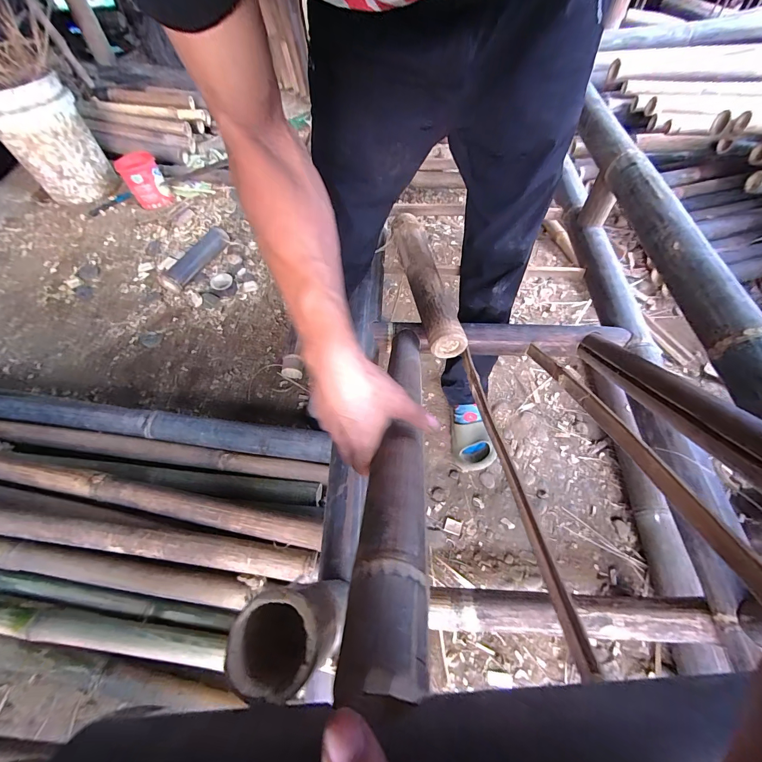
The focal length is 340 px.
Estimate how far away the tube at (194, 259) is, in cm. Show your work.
Edges: (165, 287), (226, 232)
Real span: about 28.5 cm
Span in the image = sqrt((226 - 165)^2 + (287 - 232)^2) = 82 px
Distance = focal length * real span / span in the image = 340 * 28.5 / 82 = 118.2 cm
